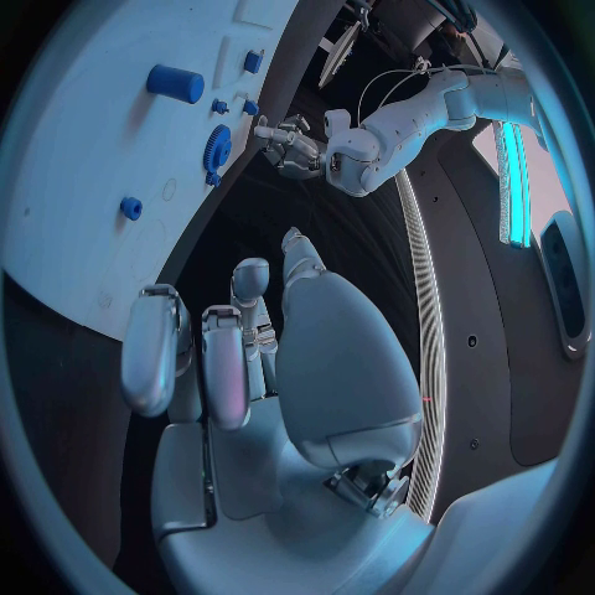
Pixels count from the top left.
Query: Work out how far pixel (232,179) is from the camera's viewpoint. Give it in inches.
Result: 15.2 inches, roughly.
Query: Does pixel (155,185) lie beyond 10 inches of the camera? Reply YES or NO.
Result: NO
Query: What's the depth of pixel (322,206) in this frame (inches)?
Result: The depth is 34.4 inches.
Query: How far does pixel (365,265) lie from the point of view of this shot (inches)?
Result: It's about 38.1 inches away.
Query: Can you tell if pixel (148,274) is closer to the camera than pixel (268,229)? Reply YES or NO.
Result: YES
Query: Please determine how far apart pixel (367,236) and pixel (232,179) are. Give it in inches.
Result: The distance is about 38.4 inches.
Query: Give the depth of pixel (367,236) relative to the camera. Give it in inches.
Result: I'd say 42.4 inches.
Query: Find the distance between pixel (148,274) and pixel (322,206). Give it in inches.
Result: Straight line: 34.6 inches.
